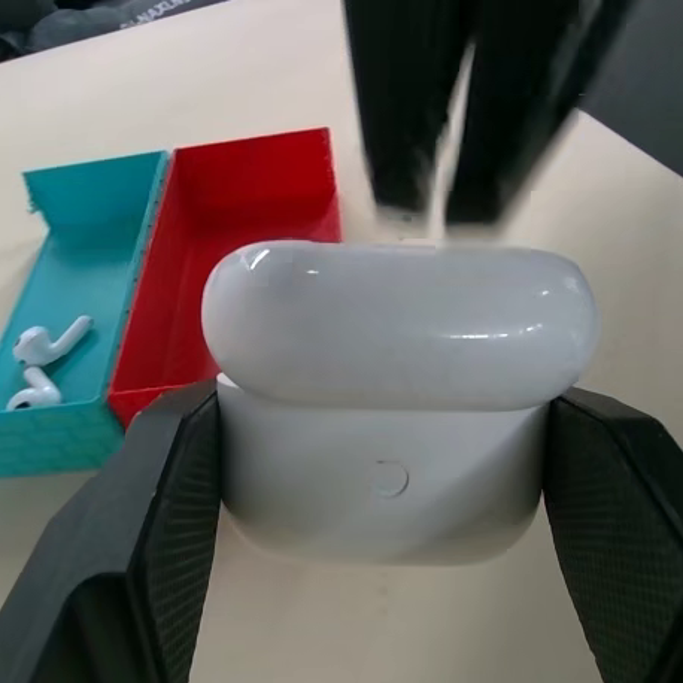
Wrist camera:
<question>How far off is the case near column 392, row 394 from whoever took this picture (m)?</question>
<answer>It's about 0.079 m away.</answer>
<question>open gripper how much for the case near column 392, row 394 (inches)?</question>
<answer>Somewhere near 1.9 in.</answer>
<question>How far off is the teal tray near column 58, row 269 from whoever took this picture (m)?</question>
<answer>Roughly 0.354 m from the viewpoint.</answer>
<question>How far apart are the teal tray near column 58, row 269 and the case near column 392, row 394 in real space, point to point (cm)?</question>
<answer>Looks like 33.2 cm.</answer>
